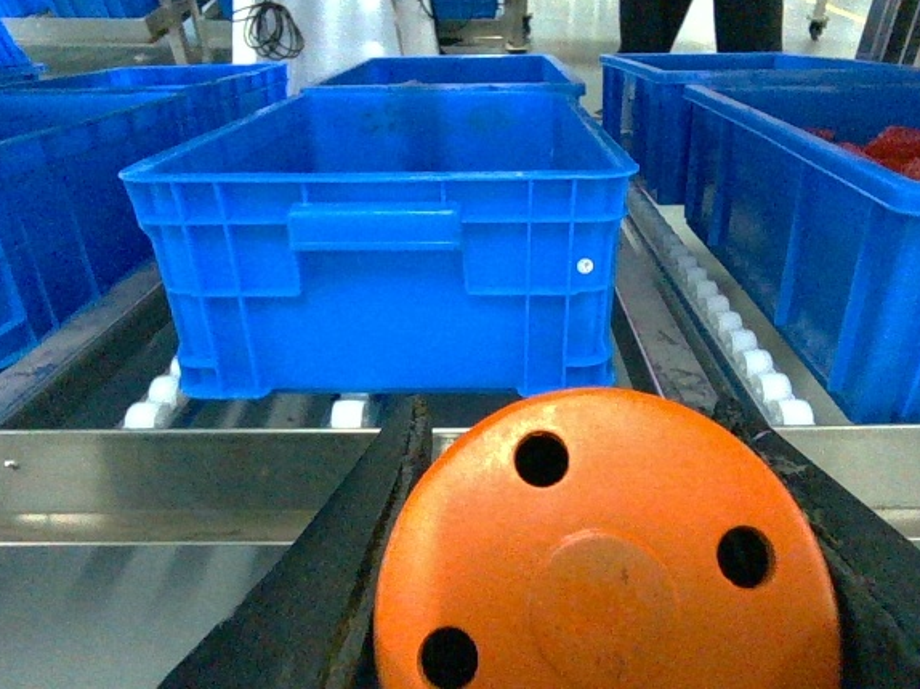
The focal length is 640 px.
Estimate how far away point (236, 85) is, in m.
0.910
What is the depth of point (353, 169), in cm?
79.3
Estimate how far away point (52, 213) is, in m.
0.558
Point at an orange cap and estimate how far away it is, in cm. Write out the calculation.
Location: (598, 540)
Edge pixels: (391, 539), (813, 539)
Span in the image = 813 - 391 = 422 px
Actual span ≈ 4.4 cm
Distance from the camera = focal length · actual span / span in the image = 640 · 4.4 / 422 = 6.7 cm
